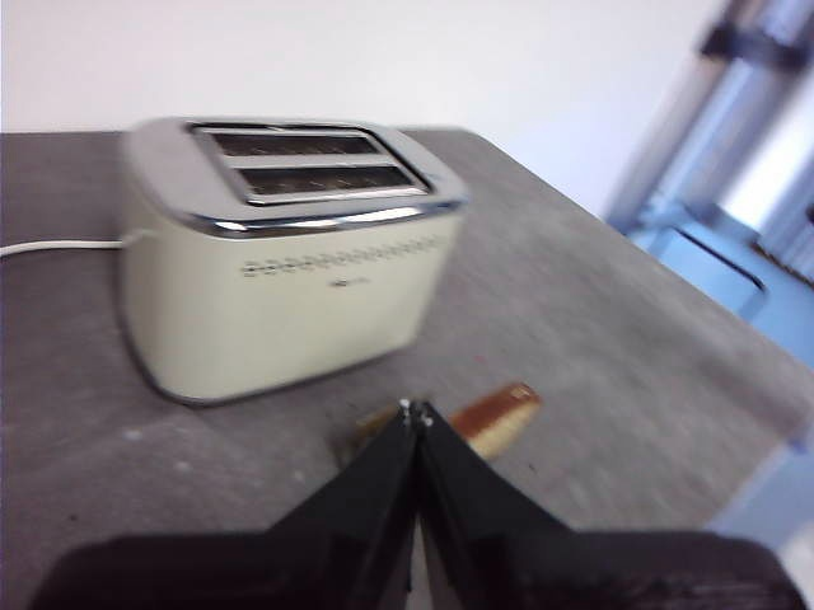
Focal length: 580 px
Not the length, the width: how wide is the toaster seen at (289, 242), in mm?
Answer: 246 mm.
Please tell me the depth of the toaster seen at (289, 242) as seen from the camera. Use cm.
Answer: 36.8 cm.
